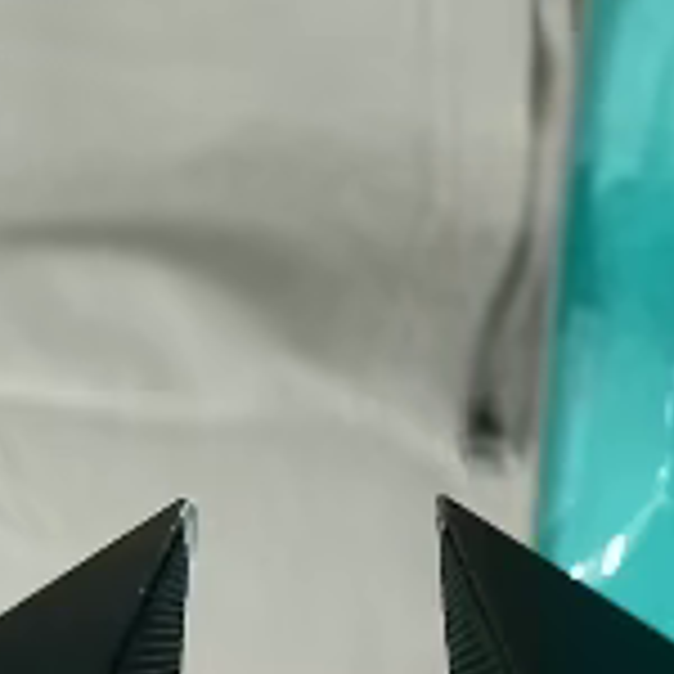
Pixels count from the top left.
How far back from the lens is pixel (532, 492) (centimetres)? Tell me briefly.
Maybe 24.5 centimetres.
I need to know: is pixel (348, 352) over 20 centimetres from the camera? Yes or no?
yes
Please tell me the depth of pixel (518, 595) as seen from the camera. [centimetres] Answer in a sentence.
The camera is 13.1 centimetres from pixel (518, 595).
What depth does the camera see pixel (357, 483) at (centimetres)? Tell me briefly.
25.7 centimetres from the camera.
